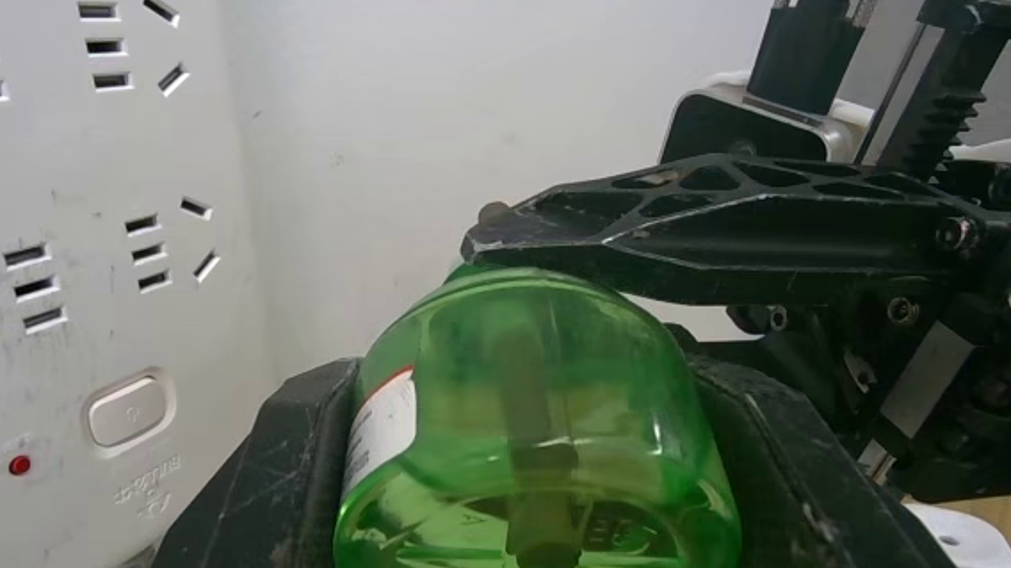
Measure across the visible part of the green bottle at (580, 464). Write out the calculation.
Actual size ≈ 3.8 cm
Edge pixels: (347, 464), (719, 464)
Size in the image = 719 − 347 = 372 px
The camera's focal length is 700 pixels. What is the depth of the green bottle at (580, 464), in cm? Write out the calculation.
Depth = focal length × actual size ÷ size in the image = 700 × 3.8 ÷ 372 = 7.2 cm
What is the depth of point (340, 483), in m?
0.075
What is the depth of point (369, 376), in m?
0.082
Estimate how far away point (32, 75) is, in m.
0.129
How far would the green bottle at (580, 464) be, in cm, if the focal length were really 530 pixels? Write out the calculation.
Depth = focal length × actual size ÷ size in the image = 530 × 3.8 ÷ 372 = 5.4 cm
